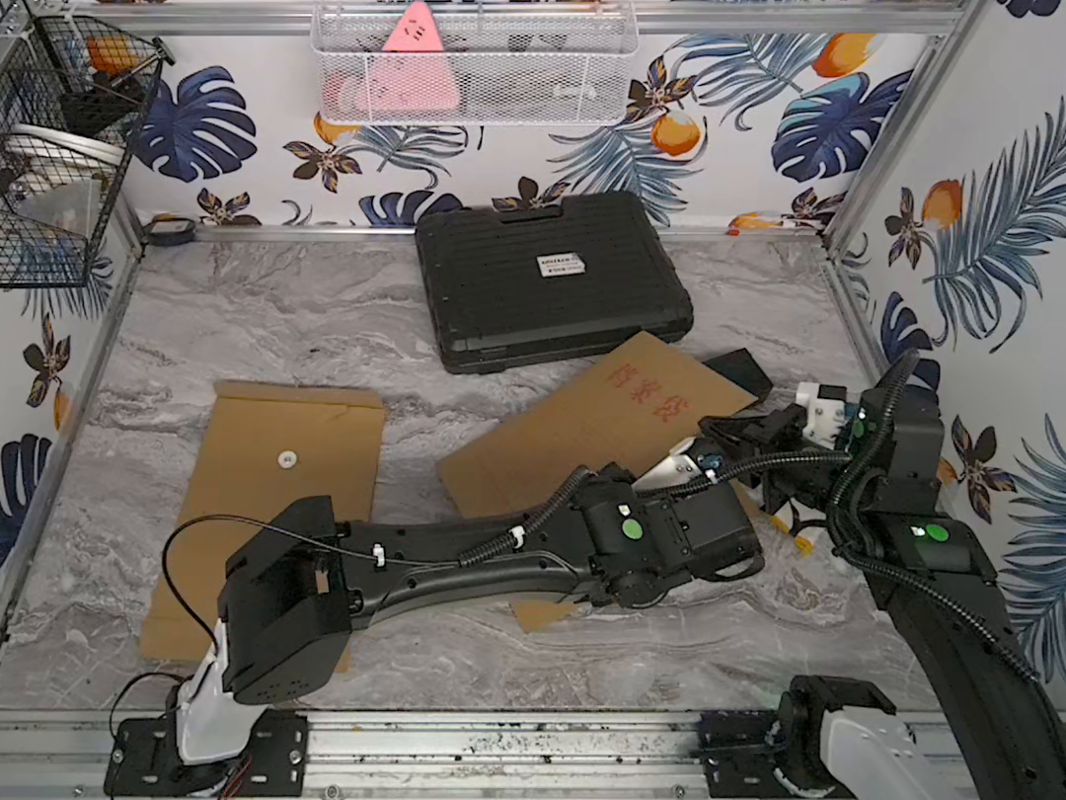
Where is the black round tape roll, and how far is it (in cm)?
(164, 230), 123.8 cm
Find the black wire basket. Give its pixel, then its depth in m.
(70, 98), 0.992 m
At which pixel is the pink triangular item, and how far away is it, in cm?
(414, 65), 93.8 cm
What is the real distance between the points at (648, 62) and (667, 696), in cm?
80.2
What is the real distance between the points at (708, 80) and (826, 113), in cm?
19.9
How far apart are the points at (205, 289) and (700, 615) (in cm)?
84.8
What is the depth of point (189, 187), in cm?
122.1
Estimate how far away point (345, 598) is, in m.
0.445
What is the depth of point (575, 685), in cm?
80.6
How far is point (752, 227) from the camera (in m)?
1.280
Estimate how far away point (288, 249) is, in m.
1.226
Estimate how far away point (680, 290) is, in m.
1.072
